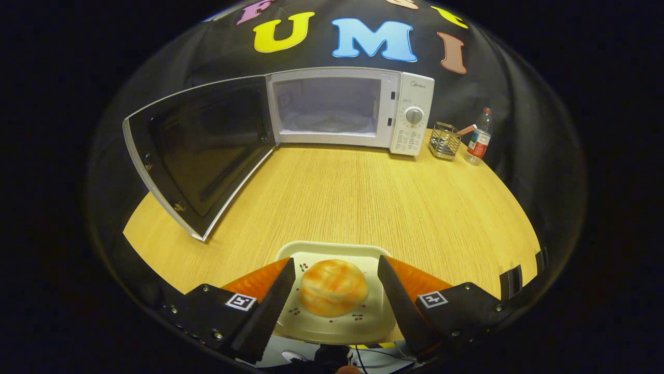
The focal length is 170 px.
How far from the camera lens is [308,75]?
27.5 centimetres

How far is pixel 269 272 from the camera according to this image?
11.1 centimetres

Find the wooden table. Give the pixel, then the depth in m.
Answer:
[363,197], 0.309 m

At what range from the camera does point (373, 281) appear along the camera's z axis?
0.184 m

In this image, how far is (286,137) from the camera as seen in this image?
0.432m

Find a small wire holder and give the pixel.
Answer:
(445, 140)

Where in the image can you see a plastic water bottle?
[480, 136]

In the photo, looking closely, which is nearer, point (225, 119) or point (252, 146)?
point (225, 119)

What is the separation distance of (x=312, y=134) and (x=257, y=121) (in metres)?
0.148

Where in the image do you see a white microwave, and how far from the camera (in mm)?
(410, 88), 264 mm

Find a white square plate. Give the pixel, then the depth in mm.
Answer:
(332, 252), 218 mm

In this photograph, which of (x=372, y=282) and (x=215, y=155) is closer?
(x=372, y=282)

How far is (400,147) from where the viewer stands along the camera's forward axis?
388 millimetres

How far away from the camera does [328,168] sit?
37.9cm

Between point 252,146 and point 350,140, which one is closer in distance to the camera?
point 252,146

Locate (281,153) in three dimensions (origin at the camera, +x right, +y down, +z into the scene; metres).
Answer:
(-0.152, -0.126, 0.438)

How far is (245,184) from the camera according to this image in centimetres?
34.4

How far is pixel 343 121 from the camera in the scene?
39.3cm

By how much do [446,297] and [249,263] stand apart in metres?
0.246

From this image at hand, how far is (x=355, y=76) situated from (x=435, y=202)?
0.339m

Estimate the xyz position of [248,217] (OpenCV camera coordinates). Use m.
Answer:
(-0.158, 0.049, 0.274)

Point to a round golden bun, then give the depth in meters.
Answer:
(333, 288), 0.139 meters

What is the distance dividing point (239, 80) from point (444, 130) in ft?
1.656
